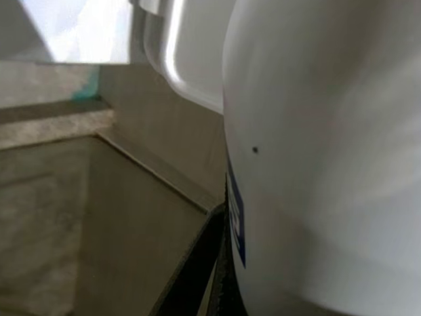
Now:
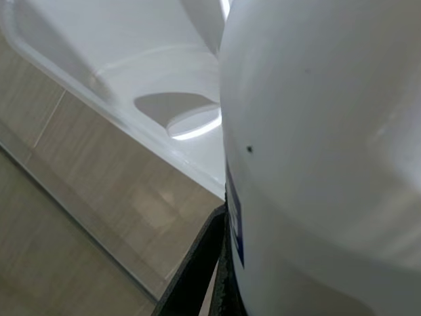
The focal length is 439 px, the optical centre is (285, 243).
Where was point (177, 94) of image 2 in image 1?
hidden
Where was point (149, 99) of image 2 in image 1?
hidden
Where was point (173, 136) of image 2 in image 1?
hidden
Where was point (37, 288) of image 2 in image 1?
hidden
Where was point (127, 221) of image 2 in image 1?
hidden
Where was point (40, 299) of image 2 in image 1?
hidden
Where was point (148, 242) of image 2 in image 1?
hidden
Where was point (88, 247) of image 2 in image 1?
hidden
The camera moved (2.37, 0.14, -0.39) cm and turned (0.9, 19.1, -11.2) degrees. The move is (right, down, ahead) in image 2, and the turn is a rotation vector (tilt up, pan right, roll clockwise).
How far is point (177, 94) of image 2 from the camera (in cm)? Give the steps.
In image 1: hidden, so can't triangulate
Estimated depth ≈ 28.0 cm
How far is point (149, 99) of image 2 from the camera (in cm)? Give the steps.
In image 1: hidden, so can't triangulate
Estimated depth ≈ 28.5 cm
